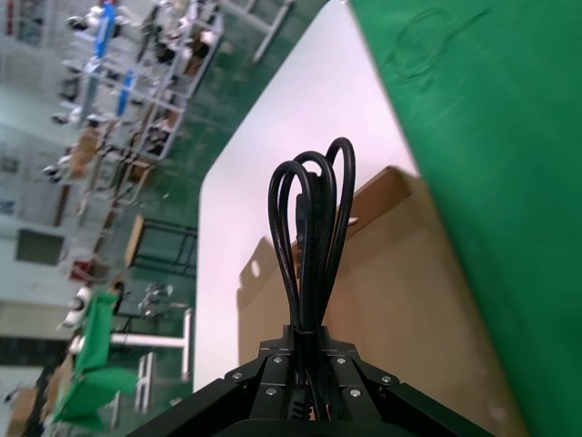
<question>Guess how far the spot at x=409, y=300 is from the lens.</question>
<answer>Its depth is about 34 centimeters.</answer>
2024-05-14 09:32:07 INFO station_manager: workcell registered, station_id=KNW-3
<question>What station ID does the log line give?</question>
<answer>The log line gives the station ID as KNW-3.</answer>
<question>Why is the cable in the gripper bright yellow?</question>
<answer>The cable in the gripper is actually black, not yellow.</answer>
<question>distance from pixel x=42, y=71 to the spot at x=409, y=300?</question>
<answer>I'd say 457 centimeters.</answer>
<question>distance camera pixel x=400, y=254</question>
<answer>The camera is 36 centimeters from pixel x=400, y=254.</answer>
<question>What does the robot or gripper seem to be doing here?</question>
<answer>Handling a bundled black cable</answer>
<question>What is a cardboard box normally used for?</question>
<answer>Storing or shipping things</answer>
